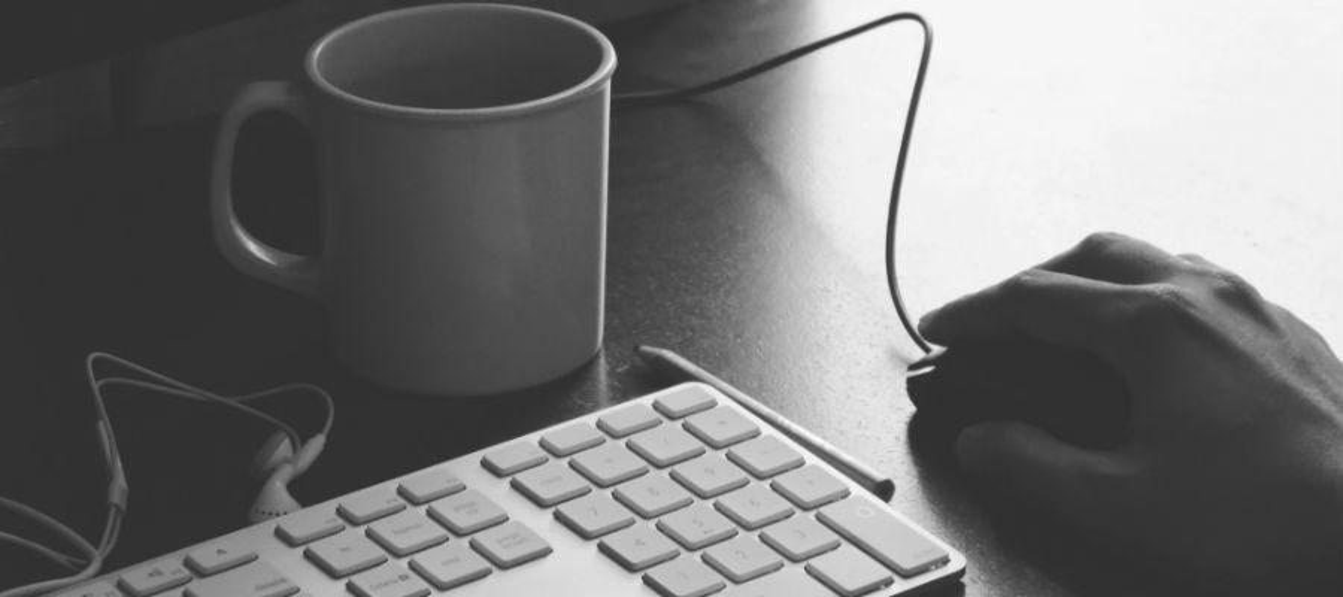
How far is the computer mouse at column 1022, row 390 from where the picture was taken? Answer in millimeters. 670 mm.
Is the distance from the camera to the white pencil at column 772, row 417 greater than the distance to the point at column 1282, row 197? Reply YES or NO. NO.
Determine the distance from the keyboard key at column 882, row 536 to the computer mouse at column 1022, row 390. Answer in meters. 0.066 m.
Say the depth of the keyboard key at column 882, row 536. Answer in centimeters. 62.8 cm.
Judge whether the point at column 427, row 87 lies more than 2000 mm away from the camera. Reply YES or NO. NO.
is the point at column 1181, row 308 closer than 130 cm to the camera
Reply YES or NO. YES.
